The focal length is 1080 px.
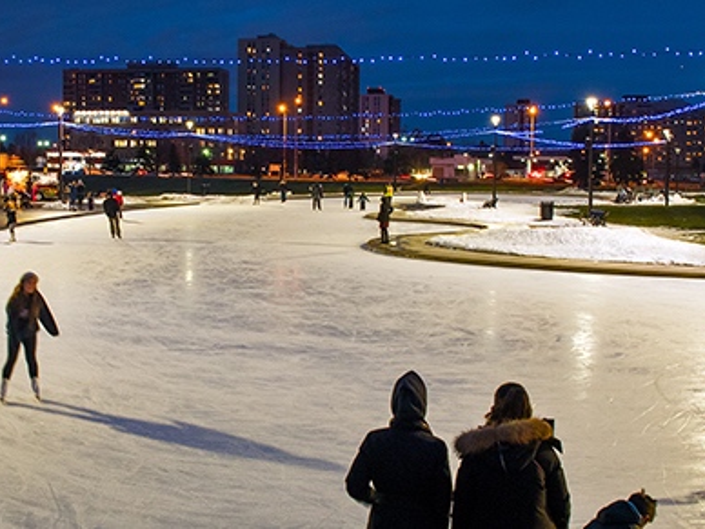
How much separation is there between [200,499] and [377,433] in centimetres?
347

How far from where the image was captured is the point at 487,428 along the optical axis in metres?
4.75

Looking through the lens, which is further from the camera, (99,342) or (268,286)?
(268,286)

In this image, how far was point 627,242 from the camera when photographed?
3034 cm

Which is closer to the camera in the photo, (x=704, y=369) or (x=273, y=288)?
(x=704, y=369)

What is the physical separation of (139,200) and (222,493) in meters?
55.9

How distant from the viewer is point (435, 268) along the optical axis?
25031 mm

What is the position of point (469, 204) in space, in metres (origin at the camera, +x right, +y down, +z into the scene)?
(5.98, -3.09, 56.55)

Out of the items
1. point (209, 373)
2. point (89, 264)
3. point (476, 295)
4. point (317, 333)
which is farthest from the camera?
point (89, 264)

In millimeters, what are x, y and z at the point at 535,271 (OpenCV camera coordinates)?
(4092, 165, 24955)

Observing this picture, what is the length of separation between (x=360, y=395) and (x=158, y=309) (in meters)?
6.68

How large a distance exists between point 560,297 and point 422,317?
3987mm

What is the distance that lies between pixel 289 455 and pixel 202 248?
20.8m

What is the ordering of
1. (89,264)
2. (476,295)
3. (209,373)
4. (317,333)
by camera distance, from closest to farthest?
(209,373) < (317,333) < (476,295) < (89,264)

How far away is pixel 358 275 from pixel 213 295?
469 cm

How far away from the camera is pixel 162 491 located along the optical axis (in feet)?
26.5

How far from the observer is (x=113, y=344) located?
1416cm

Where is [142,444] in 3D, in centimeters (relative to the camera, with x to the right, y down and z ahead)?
(-185, 159, 938)

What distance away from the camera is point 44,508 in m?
7.58

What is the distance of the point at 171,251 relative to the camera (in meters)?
28.1

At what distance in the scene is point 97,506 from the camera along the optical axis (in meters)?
7.67

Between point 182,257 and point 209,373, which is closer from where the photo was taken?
point 209,373

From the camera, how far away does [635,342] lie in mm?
15335
